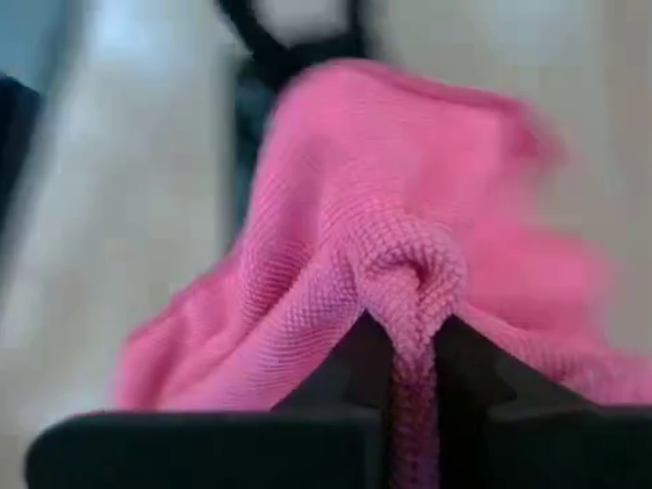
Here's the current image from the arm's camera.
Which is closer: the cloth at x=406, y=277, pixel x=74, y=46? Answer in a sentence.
Measured from the camera, the closer of the cloth at x=406, y=277 and pixel x=74, y=46 is the cloth at x=406, y=277.
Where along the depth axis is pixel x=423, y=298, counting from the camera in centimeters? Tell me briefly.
Pixel x=423, y=298 sits 9 centimetres from the camera.
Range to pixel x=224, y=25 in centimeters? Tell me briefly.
The photo places pixel x=224, y=25 at a depth of 26 centimetres.
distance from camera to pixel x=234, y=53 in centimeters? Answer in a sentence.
The estimated depth of pixel x=234, y=53 from the camera is 25 centimetres.
